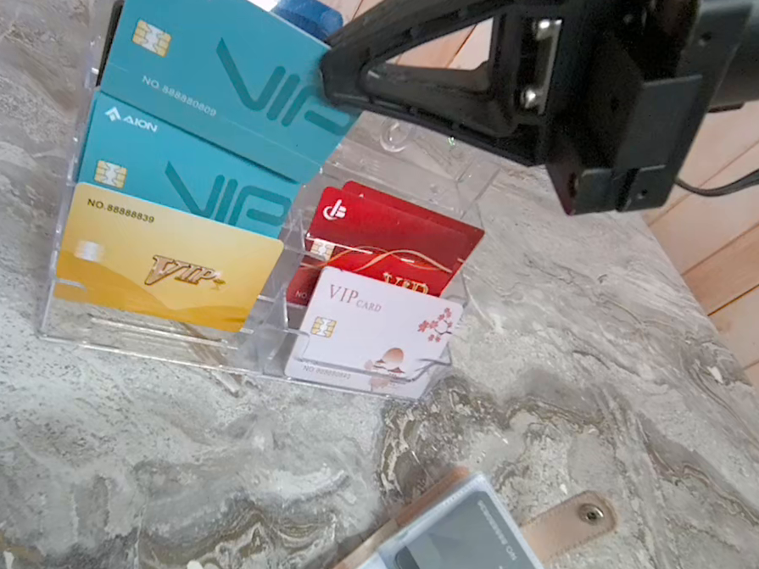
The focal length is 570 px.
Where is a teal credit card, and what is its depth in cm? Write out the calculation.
Pixel: (145, 158)
Endpoints: (87, 134), (283, 220)
Span in the image = √((283 − 87)² + (220 − 134)²) = 214 px
Actual span ≈ 8.2 cm
Depth = focal length × actual span / span in the image = 570 × 8.2 / 214 = 21.8 cm
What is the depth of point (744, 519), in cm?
43.6
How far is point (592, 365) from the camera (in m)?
0.44
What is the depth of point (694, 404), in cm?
49.0
